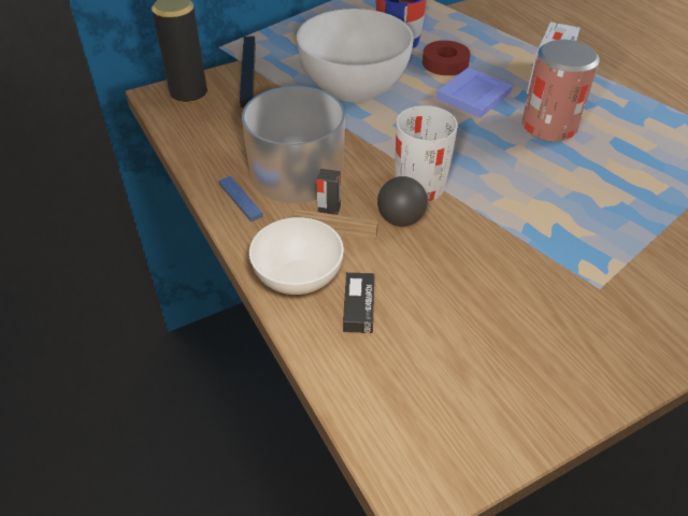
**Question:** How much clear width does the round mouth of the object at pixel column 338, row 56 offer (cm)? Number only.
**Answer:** 15.3

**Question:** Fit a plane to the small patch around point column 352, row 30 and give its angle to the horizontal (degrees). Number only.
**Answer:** 72

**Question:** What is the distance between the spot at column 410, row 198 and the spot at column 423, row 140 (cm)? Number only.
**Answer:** 6.5

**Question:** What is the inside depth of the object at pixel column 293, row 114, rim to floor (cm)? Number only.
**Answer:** 8.0

